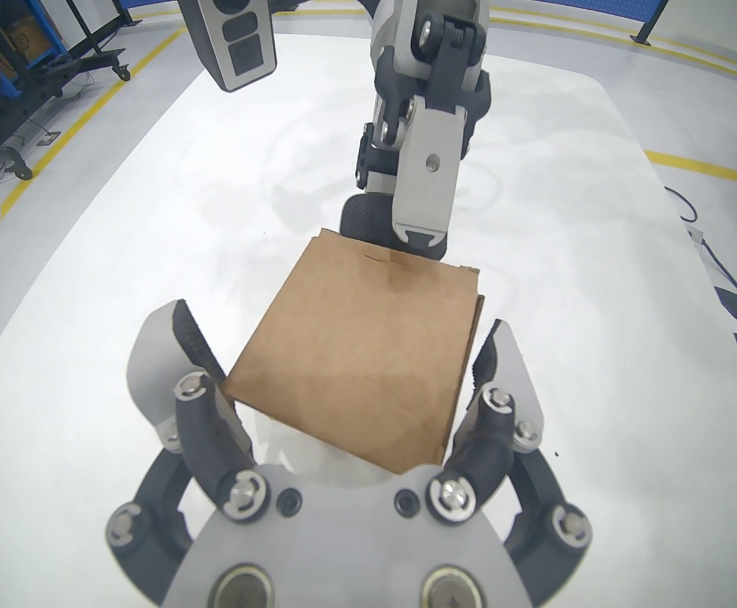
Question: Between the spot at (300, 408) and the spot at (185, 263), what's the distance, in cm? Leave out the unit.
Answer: 18.7

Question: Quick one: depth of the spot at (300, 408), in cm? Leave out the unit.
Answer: 9.4

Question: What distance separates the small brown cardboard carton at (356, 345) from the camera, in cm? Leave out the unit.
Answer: 10.5

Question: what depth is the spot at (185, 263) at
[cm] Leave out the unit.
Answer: 22.1

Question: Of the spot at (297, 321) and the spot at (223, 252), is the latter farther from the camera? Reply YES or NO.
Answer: YES

